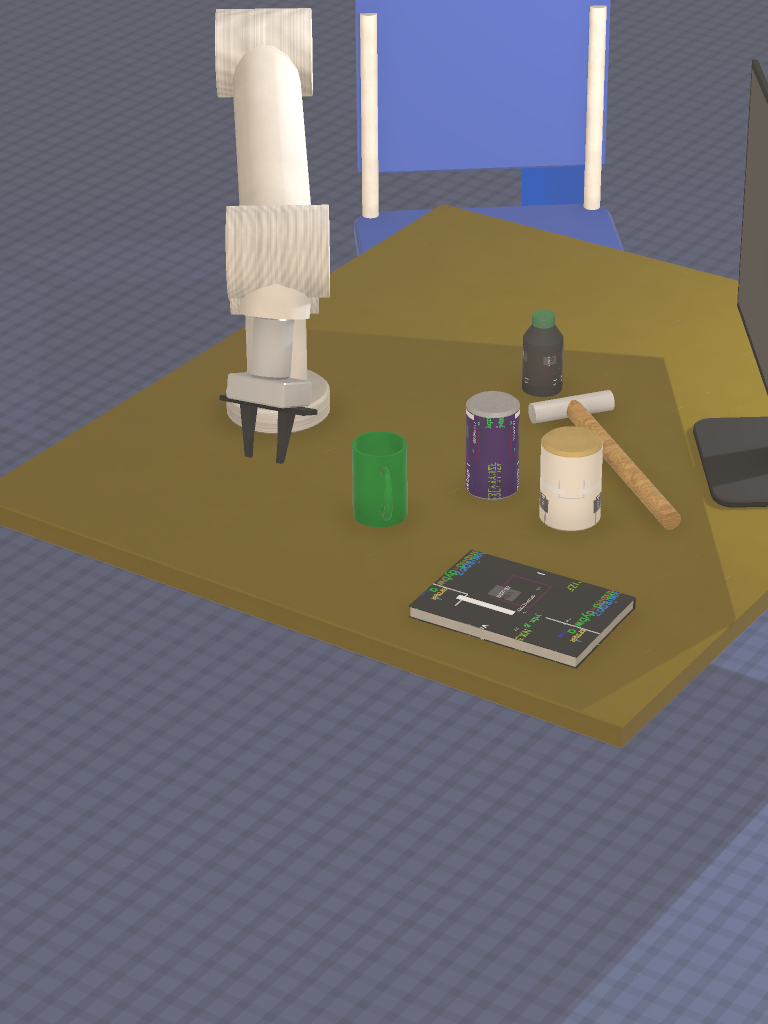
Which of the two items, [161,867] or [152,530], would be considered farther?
[161,867]

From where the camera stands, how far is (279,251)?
3.019m

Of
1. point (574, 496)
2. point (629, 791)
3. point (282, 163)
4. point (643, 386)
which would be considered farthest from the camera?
point (629, 791)

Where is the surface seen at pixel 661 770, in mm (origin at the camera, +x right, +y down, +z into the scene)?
(410, 382, 4134)

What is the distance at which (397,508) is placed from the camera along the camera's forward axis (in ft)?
11.111

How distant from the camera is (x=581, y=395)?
3.630 meters

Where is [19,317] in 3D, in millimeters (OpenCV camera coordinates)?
(-715, -382, 5485)

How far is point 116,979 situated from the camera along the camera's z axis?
3726 millimetres

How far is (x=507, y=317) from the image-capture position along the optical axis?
3.894 metres

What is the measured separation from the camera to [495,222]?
4176 mm

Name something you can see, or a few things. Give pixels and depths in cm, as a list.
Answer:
- mug (379, 478): 335.7 cm
- hammer (611, 449): 350.7 cm

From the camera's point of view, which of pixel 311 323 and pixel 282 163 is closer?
pixel 282 163

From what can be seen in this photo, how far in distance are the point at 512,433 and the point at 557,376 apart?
0.964 ft

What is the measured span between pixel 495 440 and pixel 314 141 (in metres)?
2.968

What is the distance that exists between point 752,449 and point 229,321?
209.6 cm

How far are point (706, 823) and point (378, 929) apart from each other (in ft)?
1.732

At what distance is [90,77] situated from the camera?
21.696 feet

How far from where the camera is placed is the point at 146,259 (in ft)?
18.755
